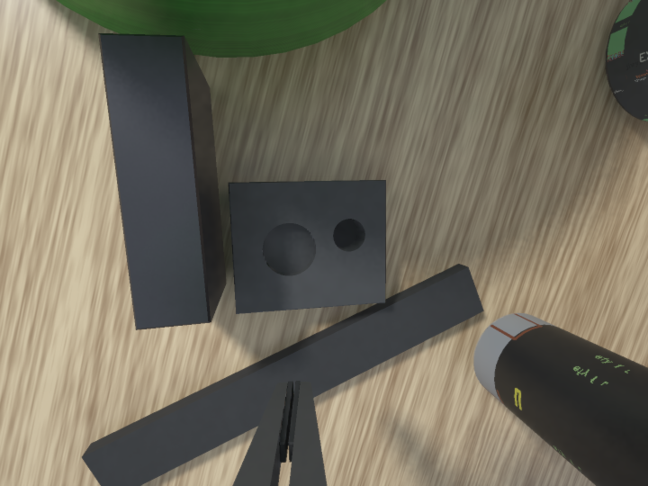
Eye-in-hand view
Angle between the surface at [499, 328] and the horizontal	90 degrees
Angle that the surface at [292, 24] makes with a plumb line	1 degree
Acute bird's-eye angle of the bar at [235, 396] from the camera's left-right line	24 degrees
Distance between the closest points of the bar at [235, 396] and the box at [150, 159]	47 millimeters
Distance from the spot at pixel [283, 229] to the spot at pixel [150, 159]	69 millimeters
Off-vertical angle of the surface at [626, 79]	0 degrees
